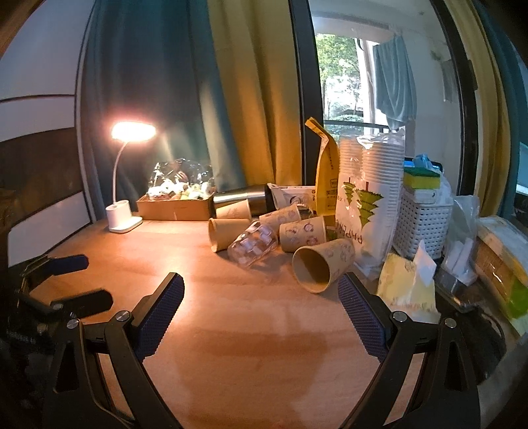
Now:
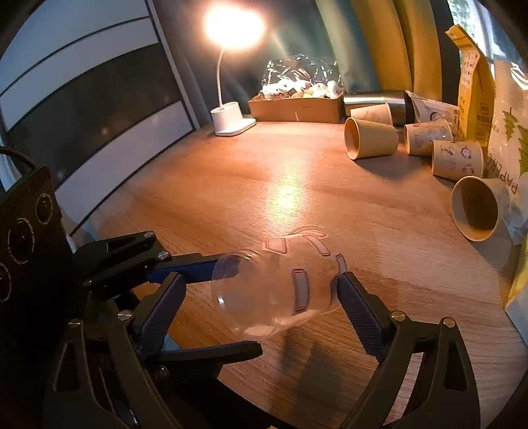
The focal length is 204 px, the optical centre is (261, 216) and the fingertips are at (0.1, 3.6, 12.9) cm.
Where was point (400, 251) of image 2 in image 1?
[250, 315]
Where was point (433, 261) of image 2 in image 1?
[280, 316]
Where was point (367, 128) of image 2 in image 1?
[225, 226]
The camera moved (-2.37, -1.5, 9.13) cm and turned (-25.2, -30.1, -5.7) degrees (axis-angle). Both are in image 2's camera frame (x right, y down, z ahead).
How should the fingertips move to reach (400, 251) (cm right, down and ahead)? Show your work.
Same point in image 1: (250, 315)
Lens distortion: too large to triangulate
Estimated depth ≈ 17.1 cm
Right of the camera ≈ 14.3 cm
Down from the camera ≈ 3.5 cm
Offset = (right, down, depth) - fingertips = (14.3, 3.5, 17.1) - (0.1, 3.6, 12.9) = (14.2, -0.1, 4.2) cm
If I closed now, would that point be between the fingertips? no
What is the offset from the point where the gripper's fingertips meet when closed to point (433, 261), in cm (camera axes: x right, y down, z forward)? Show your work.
Same point in image 1: (280, 316)
Lens distortion: too large to triangulate
Estimated depth ≈ 14.7 cm
Right of the camera ≈ 17.4 cm
Down from the camera ≈ 4.6 cm
Offset = (right, down, depth) - fingertips = (17.4, 4.6, 14.7) - (0.1, 3.6, 12.9) = (17.3, 1.0, 1.8) cm
If I closed now, would that point be between the fingertips? no
